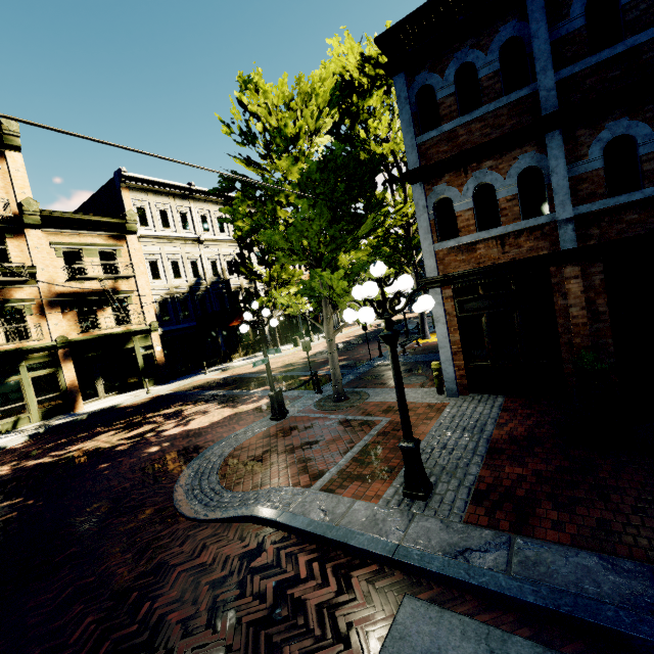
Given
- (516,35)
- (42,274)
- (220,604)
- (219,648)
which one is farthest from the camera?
(42,274)

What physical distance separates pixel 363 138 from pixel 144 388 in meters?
19.4

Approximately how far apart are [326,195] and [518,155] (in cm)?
470

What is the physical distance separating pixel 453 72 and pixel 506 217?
3760 mm

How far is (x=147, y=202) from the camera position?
2314cm

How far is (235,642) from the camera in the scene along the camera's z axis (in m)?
3.51

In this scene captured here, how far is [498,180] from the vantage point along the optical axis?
7781mm

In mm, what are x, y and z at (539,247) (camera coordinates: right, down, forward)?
(4909, -1833, 7570)

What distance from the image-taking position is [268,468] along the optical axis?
7.17 metres

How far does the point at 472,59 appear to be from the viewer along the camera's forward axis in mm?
7664

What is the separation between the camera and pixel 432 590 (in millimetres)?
3664

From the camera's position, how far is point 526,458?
5.61 m

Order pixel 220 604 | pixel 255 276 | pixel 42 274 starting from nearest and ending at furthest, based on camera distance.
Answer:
1. pixel 220 604
2. pixel 42 274
3. pixel 255 276

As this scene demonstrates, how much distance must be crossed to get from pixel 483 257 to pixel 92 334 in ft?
68.6

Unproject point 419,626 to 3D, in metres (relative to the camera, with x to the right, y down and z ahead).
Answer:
(0.93, 3.01, 3.28)

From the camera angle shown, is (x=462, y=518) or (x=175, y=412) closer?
(x=462, y=518)

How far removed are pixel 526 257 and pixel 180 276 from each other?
2327cm

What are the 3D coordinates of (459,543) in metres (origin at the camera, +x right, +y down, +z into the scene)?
(1.64, 2.69, 4.06)

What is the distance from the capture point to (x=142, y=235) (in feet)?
73.4

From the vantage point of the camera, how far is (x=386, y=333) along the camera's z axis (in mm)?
4922

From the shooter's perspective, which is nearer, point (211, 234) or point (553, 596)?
point (553, 596)

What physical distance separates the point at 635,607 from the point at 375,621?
7.86 feet
